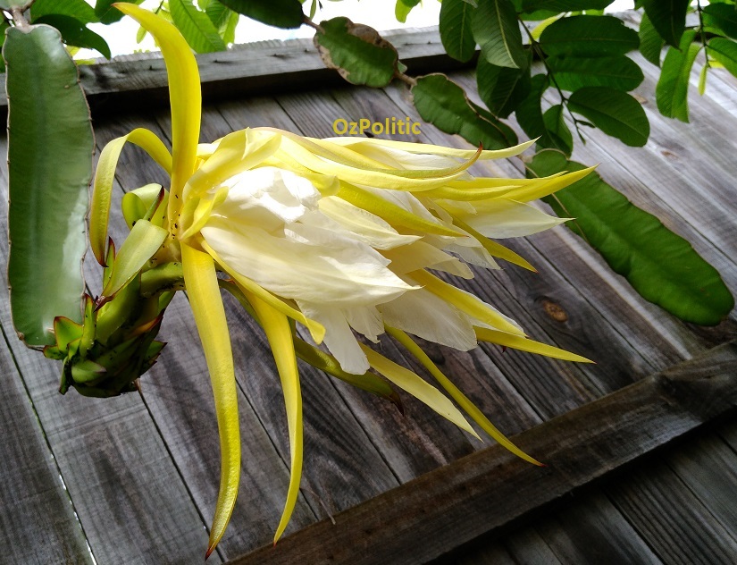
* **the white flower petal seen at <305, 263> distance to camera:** 48.6 cm
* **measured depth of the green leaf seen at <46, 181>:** 51.5 cm
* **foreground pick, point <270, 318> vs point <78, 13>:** Point <270, 318>
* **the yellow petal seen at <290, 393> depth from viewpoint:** 50.0 cm
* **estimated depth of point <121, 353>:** 54.0 cm
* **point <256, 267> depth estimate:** 48.7 cm
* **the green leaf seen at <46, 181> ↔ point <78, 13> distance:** 18.5 cm
